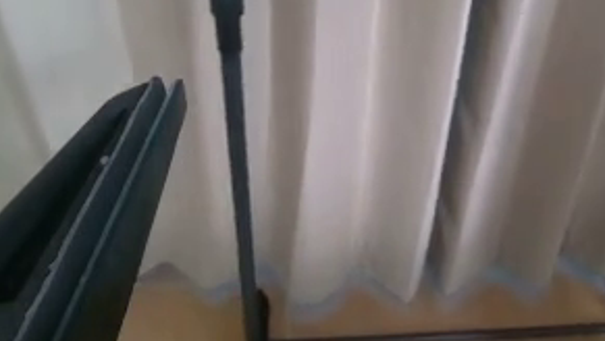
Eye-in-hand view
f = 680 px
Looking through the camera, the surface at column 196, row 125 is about 1.081 m away.
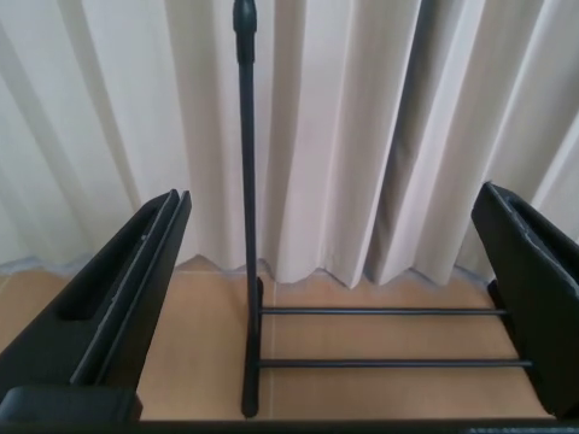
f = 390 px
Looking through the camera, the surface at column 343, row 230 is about 1.092 m away.
